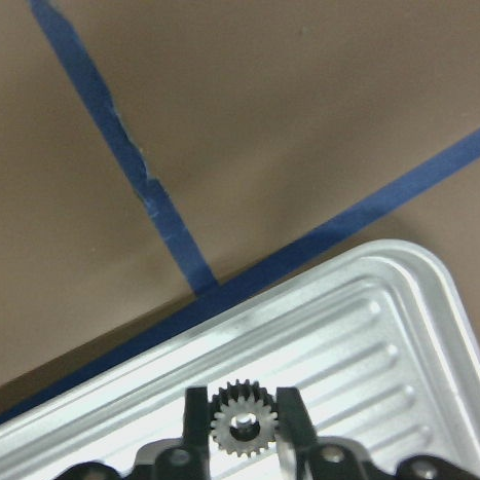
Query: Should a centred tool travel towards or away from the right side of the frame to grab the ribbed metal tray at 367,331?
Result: Towards.
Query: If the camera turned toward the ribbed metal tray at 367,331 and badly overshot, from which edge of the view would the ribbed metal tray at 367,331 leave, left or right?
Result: Left.
